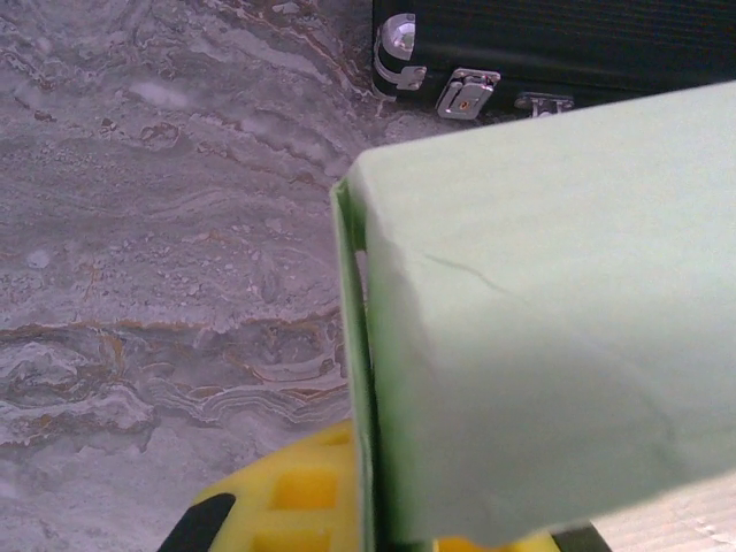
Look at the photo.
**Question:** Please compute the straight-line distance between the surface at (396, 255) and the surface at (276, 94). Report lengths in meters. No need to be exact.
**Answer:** Roughly 0.24 meters.

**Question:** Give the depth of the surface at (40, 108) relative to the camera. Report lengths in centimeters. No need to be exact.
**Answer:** I'd estimate 25 centimeters.

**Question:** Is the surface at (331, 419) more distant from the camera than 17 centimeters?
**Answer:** yes

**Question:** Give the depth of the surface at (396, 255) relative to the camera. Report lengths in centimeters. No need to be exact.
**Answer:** It's 7 centimeters away.

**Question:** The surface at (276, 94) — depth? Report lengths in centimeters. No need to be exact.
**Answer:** 27 centimeters or so.

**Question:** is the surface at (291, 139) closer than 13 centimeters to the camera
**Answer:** no

